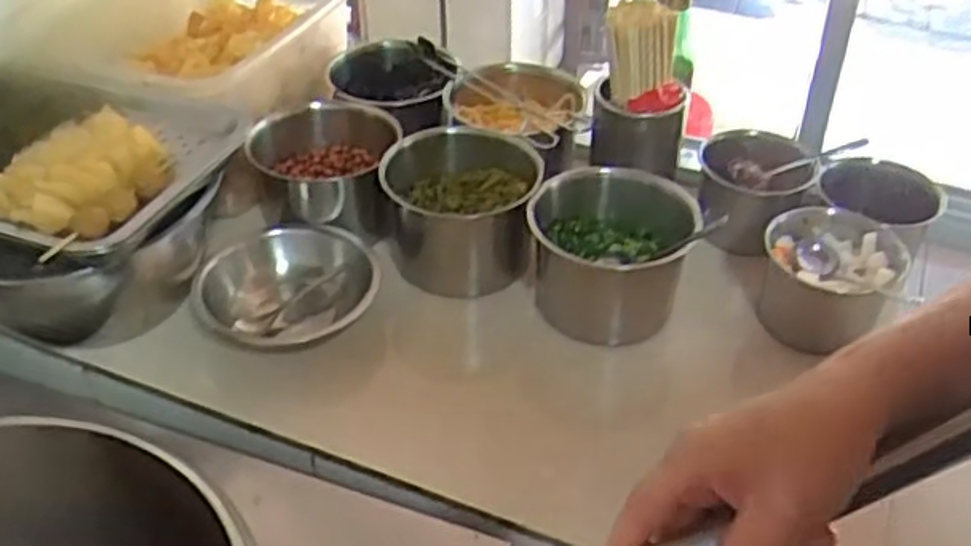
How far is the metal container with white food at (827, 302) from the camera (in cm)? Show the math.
Edges: (756, 297), (908, 297)
True size: about 17.3 cm
Size in the image = 908 - 756 = 152 px
Focal length: about 930 px
Depth = focal length * true size / size in the image = 930 * 17.3 / 152 = 105.8 cm
